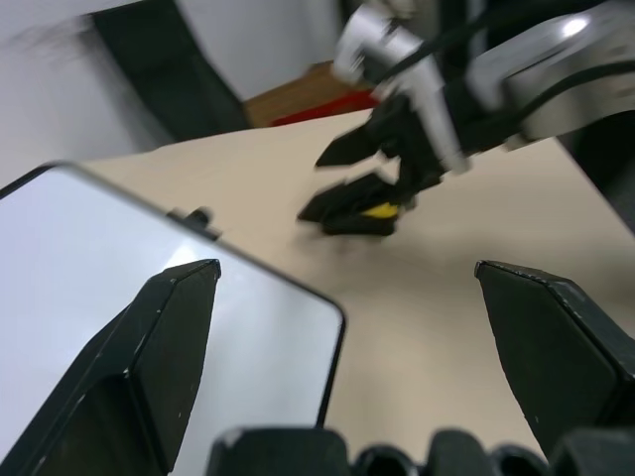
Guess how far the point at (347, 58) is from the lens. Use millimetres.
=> about 232 mm
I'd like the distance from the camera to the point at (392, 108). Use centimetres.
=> about 24.0 cm
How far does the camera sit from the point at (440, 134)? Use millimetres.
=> about 225 mm
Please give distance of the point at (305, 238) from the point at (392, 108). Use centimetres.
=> about 15.4 cm
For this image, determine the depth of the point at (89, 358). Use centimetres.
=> about 6.0 cm
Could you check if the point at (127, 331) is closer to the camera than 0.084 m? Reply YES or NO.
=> YES
